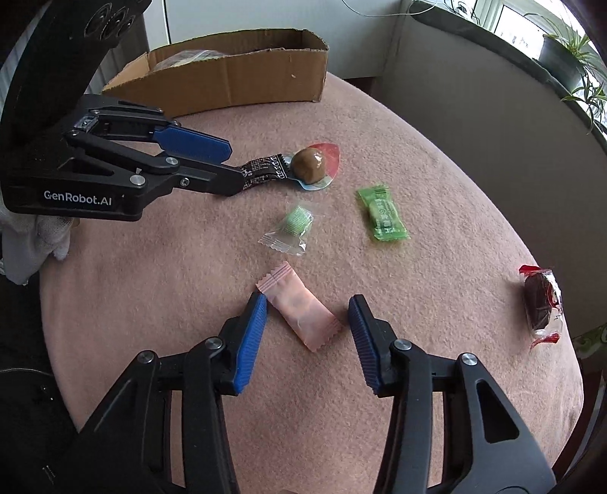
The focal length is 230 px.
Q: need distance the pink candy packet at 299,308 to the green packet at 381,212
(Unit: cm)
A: about 8.5 centimeters
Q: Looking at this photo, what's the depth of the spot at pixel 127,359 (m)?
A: about 0.095 meters
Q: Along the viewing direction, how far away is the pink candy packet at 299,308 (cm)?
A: about 12.1 centimeters
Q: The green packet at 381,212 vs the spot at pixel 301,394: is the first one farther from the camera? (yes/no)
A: yes
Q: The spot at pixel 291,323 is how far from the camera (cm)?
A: about 11.8 centimeters
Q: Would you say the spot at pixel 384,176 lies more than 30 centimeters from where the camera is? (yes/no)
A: no
